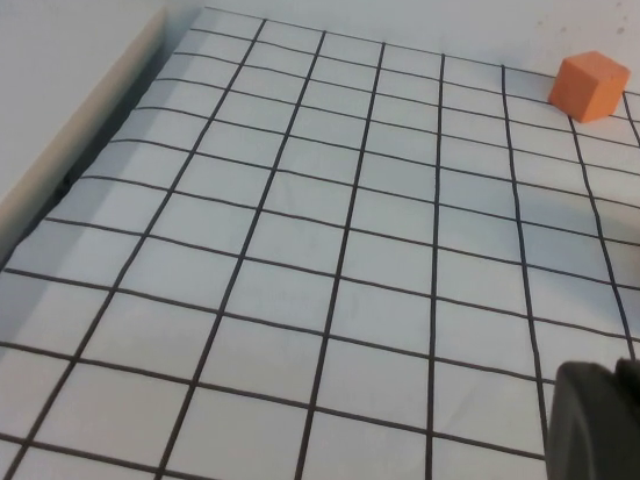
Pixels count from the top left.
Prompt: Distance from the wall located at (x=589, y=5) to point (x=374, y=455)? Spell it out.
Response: Four hundred three millimetres.

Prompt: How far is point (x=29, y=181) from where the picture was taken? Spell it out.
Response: Three hundred eighty millimetres.

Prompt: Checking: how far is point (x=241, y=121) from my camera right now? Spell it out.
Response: Four hundred forty-eight millimetres.

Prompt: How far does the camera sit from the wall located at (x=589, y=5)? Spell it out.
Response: Five hundred twenty-seven millimetres.

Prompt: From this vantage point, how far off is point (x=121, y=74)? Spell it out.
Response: Four hundred eighty-six millimetres.

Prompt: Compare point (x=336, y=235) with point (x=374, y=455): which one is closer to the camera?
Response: Point (x=374, y=455).

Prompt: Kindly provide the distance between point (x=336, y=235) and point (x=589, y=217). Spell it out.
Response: One hundred sixty-one millimetres.

